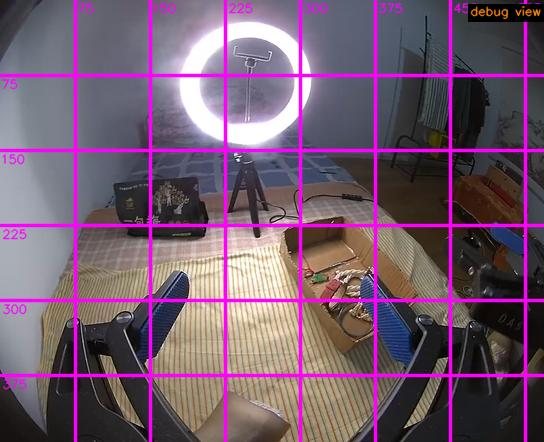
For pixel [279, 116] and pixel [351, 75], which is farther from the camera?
pixel [351, 75]
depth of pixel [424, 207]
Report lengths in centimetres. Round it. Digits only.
130
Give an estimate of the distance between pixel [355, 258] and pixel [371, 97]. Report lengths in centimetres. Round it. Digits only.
190
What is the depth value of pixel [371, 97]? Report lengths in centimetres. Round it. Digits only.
165
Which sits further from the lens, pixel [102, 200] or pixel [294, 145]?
pixel [294, 145]
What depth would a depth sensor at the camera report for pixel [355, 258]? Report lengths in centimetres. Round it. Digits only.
44
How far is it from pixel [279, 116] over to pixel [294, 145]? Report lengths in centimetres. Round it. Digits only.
81
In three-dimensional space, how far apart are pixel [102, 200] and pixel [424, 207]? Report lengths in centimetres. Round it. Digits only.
193
